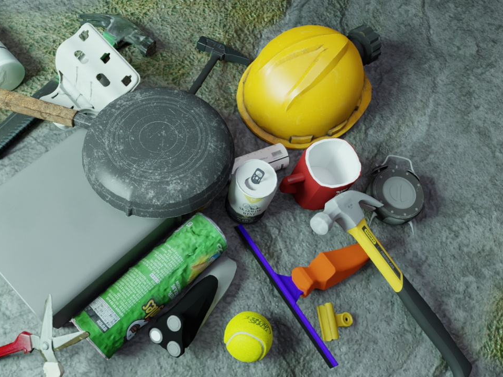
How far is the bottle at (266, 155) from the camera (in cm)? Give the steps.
Opposite edges: (231, 173), (288, 154)
Actual size parallel to the image plane ≈ 9.6 cm
Apparent size = √((288 − 231)² + (173 − 154)²) = 60 px
Focal length ≈ 480 px
Depth = focal length × actual size / apparent size = 480 × 9.6 / 60 = 76.8 cm
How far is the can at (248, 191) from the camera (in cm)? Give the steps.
Opposite edges: (251, 159), (251, 223)
Actual size parallel to the image plane ≈ 9.3 cm
Apparent size = 223 − 159 = 64 px
Depth = focal length × actual size / apparent size = 480 × 9.3 / 64 = 69.8 cm
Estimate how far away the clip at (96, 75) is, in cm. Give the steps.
Opposite edges: (41, 99), (104, 38)
Actual size parallel to the image plane ≈ 13.4 cm
Apparent size = √((104 − 41)² + (99 − 38)²) = 88 px
Depth = focal length × actual size / apparent size = 480 × 13.4 / 88 = 73.1 cm
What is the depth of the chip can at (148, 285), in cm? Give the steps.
Opposite edges: (88, 340), (218, 226)
Actual size parallel to the image plane ≈ 23.6 cm
Apparent size = √((218 − 88)² + (340 − 226)²) = 173 px
Depth = focal length × actual size / apparent size = 480 × 23.6 / 173 = 65.5 cm
